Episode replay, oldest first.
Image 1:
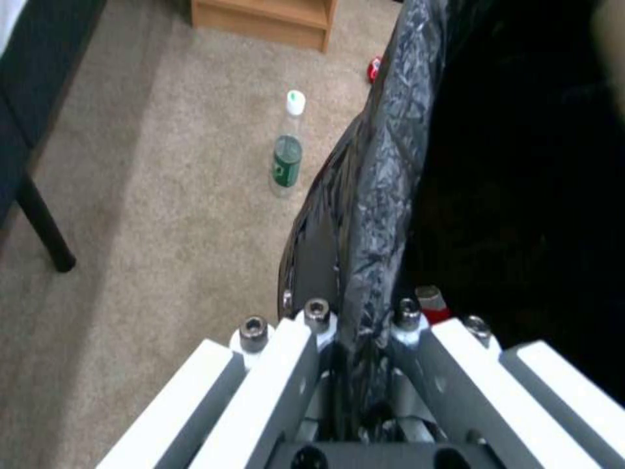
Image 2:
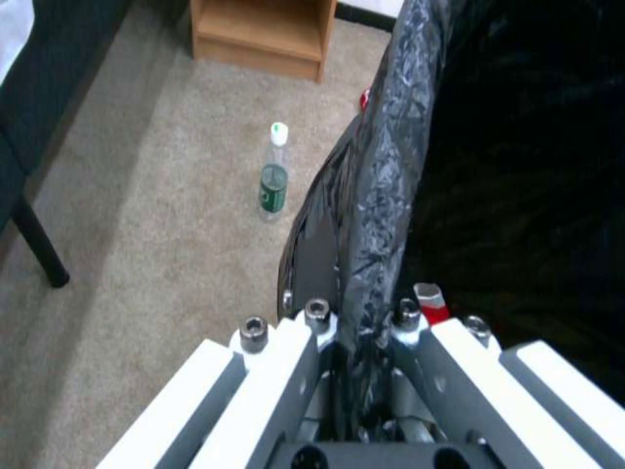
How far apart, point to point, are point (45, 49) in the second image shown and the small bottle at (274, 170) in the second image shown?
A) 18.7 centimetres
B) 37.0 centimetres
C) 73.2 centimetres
B
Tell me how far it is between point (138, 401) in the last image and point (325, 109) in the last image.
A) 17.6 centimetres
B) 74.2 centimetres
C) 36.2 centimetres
B
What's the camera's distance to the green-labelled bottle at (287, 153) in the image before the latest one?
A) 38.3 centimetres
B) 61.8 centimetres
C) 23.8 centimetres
B
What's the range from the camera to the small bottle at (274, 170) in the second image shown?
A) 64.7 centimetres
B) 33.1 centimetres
A
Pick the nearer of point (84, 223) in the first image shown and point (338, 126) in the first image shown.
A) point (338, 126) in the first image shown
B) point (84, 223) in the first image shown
B
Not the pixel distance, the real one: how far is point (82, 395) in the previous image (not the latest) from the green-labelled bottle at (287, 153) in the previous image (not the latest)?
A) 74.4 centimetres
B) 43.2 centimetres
B
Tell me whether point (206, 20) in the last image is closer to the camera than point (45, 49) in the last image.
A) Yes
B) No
B
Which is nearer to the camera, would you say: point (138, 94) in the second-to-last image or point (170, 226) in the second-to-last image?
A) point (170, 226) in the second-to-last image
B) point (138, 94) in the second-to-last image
A
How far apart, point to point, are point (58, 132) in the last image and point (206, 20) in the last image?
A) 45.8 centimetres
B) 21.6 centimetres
A
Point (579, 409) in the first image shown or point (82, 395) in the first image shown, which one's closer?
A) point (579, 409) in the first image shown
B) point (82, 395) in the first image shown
A
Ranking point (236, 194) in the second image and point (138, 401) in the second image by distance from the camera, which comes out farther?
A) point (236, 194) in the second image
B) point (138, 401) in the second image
A
